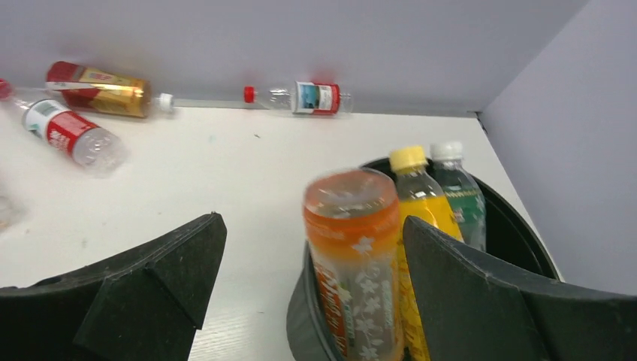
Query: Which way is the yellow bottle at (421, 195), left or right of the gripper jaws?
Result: Pretty sure it's right.
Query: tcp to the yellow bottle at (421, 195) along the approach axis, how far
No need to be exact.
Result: About 8 centimetres, forward only.
